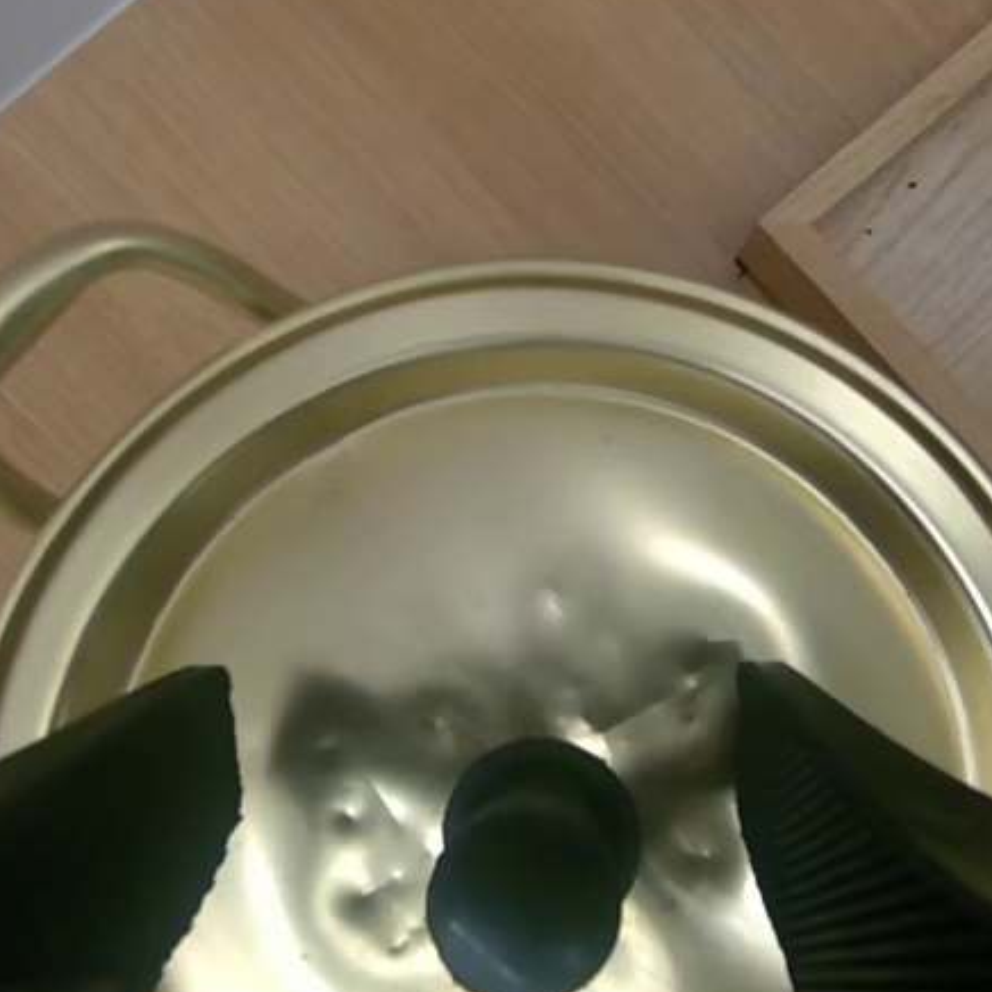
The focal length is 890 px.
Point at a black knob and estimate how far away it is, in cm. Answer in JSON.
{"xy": [531, 838], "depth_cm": 10.3}
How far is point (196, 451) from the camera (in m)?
0.133
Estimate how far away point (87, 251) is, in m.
0.119
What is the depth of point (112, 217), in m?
0.213
